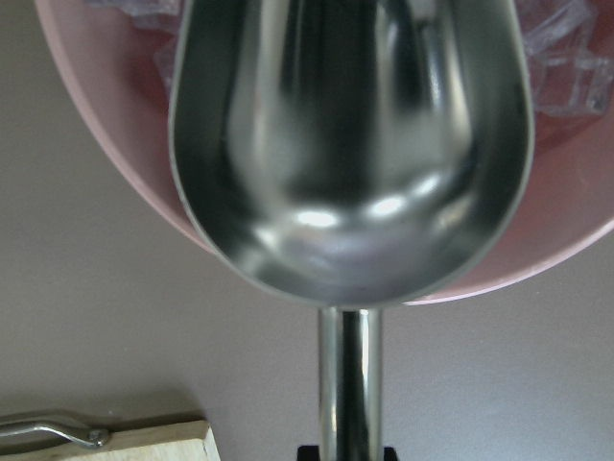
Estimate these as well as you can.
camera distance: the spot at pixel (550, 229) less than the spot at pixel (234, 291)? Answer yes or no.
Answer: Yes.
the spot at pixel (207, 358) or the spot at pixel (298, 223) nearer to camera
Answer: Going with the spot at pixel (298, 223).
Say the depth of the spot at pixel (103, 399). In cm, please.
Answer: The depth is 26.6 cm.
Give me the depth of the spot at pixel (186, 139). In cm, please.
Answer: It's 11.5 cm away.
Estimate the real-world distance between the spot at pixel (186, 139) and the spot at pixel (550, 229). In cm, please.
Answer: Roughly 12.6 cm.
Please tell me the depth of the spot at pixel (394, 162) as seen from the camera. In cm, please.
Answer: I'd say 10.9 cm.
